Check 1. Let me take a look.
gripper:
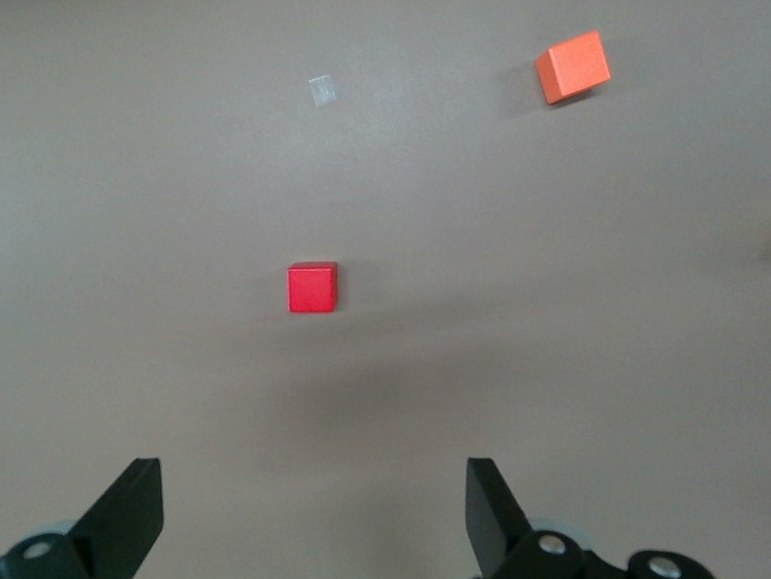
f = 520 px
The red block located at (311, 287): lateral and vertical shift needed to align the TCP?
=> left by 0.029m, then up by 0.016m
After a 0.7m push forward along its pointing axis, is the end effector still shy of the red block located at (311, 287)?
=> nope
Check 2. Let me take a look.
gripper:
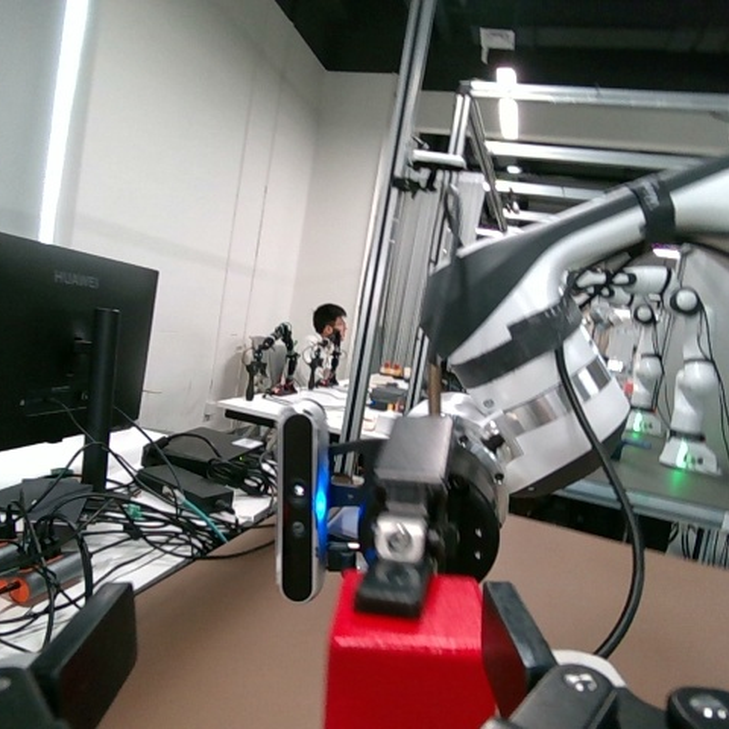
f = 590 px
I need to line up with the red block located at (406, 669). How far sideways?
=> right by 0.032m
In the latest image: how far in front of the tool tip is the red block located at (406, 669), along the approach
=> 0.040m
